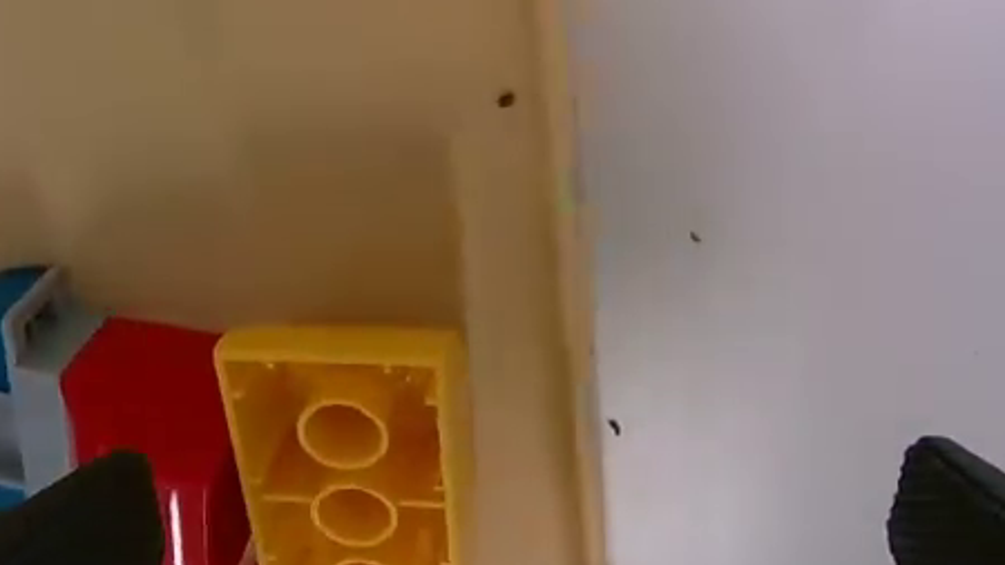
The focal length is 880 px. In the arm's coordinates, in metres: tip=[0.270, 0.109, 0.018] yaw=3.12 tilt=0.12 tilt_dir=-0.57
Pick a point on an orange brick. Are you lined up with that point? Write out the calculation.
Orange brick: at (340, 505)
Going straight down, the gripper lands at: (558, 276)
Offset right in the image: about -0.033 m
Offset up in the image: about -0.033 m
Image right, in the arm's axes = (cos(yaw), sin(yaw)) = (cos(3.12), sin(3.12)) = (-1.000, 0.022)
Image up, in the arm's axes = (-sin(yaw), cos(yaw)) = (-0.022, -1.000)
Move = offset right * image right + offset up * image up = -0.033 * (-1.000, 0.022) + (-0.033) * (-0.022, -1.000) = (0.034, 0.032) m
Target = tip + move = (0.270, 0.109) + (0.034, 0.032) = (0.304, 0.141) m
Length of the move = sqrt(0.034^2 + 0.032^2) = 0.047 m
Lined up (within 0.02 m)? 0.047 >= 0.02, so no
